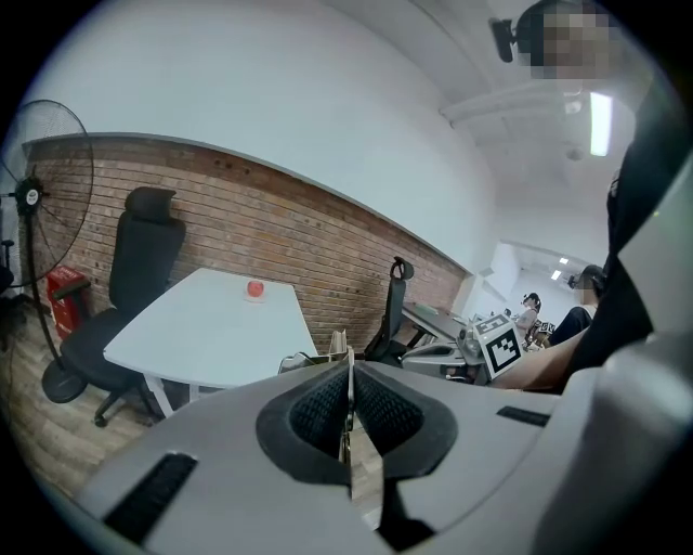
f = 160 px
Q1. Which is nearer in depth, the spot at pixel column 427, row 259 or the spot at pixel column 255, row 151? Tell me briefly.
A1. The spot at pixel column 255, row 151 is in front.

Q2. depth from camera for the spot at pixel column 351, row 254
Tell me briefly.
A2. Maybe 126 cm.

Q3. From where this photo was taken, how far away is the spot at pixel column 410, row 136? Tell me briefly.
A3. Close to 104 cm.

Q4. Please compare the spot at pixel column 431, row 239 and the spot at pixel column 403, row 286 and say which is nearer to the camera. Tell me briefly.
A4. the spot at pixel column 403, row 286

Q5. At what distance from the camera does the spot at pixel column 476, row 313 appear? Tell me briefly.
A5. 306 cm or so.

Q6. distance the spot at pixel column 403, row 286 and the spot at pixel column 431, row 239
Tell me briefly.
A6. Around 66 cm, point to point.

Q7. What's the spatial distance between the spot at pixel column 410, row 136 and the spot at pixel column 476, row 313? Tell me briefly.
A7. It's about 362 cm.

Q8. Next, the distance between the spot at pixel column 255, row 151 and the spot at pixel column 351, row 254. Tell me briefly.
A8. It comes to 93 cm.

